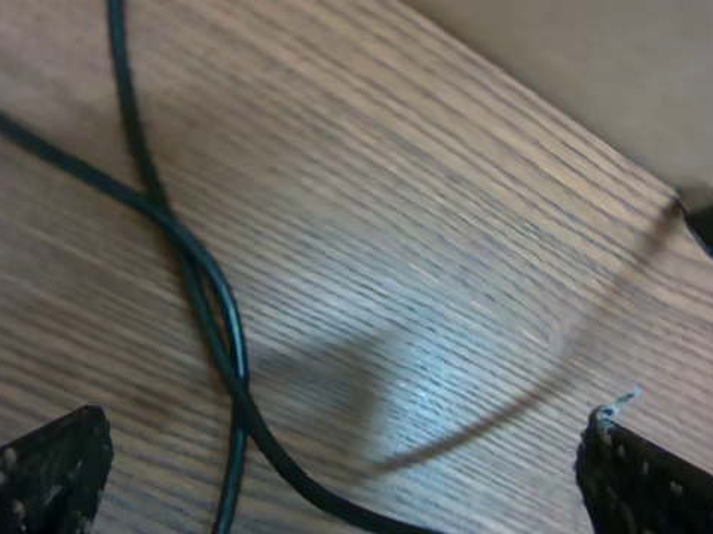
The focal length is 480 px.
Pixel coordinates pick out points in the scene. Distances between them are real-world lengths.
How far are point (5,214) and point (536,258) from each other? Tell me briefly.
Close to 16.6cm.

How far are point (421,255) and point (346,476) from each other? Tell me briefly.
Close to 7.3cm.

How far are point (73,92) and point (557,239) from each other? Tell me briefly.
Close to 16.5cm.

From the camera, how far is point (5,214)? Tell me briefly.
Approximately 13.0cm.

